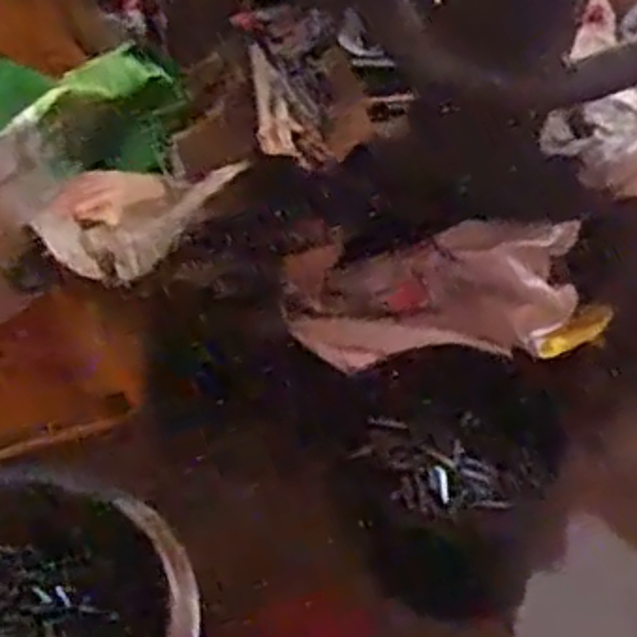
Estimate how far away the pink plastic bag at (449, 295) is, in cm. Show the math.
Edges: (287, 313), (574, 286)
Actual size ≈ 29.6 cm
Apparent size = sqrt((574 - 287)^2 + (313 - 286)^2) = 288 px
Focal length ≈ 1060 px
Distance from the camera = focal length * actual size / apparent size = 1060 * 29.6 / 288 = 108.9 cm
